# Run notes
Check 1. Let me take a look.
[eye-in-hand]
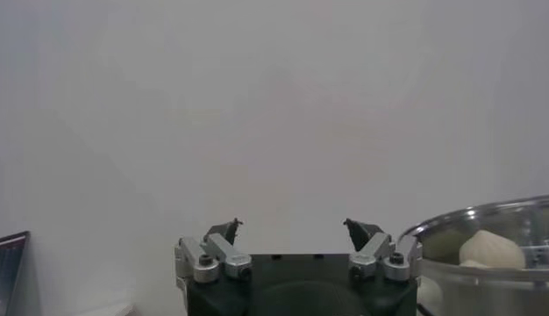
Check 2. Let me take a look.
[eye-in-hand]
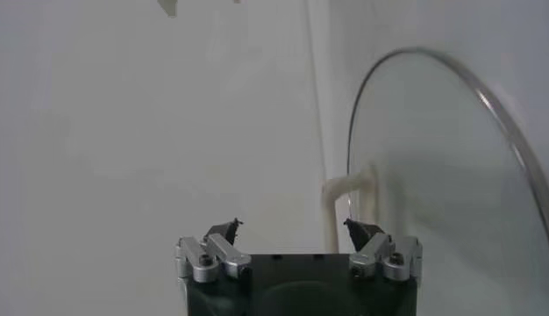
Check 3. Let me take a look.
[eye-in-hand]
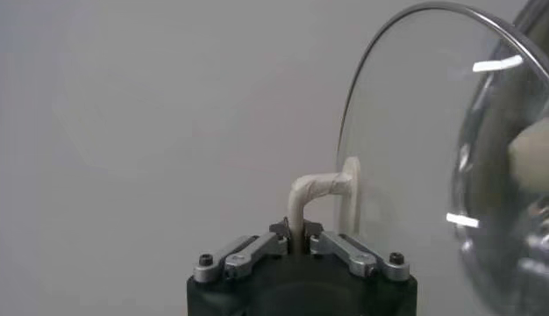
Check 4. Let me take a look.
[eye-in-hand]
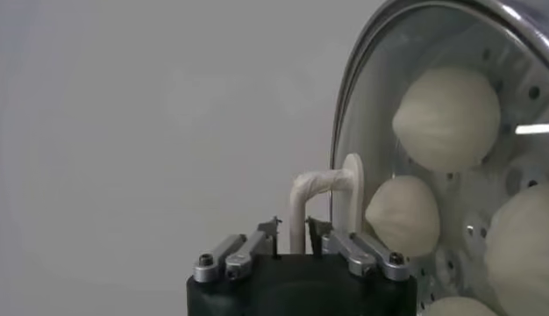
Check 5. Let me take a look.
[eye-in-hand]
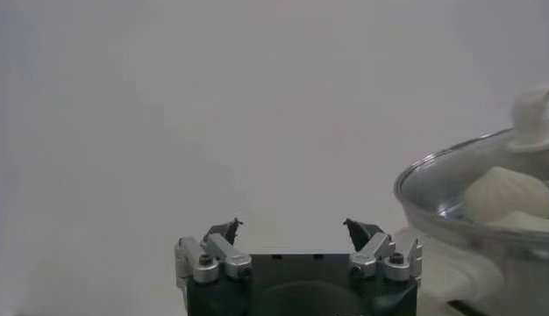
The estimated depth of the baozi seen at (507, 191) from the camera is 288 millimetres.
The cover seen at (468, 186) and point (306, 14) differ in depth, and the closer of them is the cover seen at (468, 186).
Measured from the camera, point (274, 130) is 522 millimetres away.
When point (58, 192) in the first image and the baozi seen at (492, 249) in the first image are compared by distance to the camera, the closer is the baozi seen at (492, 249) in the first image.
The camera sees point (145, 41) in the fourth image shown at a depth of 493 millimetres.
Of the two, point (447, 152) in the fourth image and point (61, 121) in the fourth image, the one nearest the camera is point (447, 152) in the fourth image.
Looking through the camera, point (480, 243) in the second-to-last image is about 208 millimetres away.
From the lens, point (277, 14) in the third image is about 553 millimetres away.
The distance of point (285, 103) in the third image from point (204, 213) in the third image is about 266 millimetres.
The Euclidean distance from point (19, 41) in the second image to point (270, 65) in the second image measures 455 millimetres.
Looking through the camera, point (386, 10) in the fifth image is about 529 millimetres away.
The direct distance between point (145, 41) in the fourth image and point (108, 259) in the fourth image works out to 379 millimetres.
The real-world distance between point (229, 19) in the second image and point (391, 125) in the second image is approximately 426 millimetres.
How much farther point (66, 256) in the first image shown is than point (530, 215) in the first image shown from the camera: 285 millimetres.
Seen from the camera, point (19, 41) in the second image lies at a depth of 524 millimetres.
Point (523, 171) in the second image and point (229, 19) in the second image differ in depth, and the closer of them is point (523, 171) in the second image.
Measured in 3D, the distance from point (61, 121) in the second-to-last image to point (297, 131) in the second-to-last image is 400 millimetres.
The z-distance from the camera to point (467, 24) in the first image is 682 millimetres.
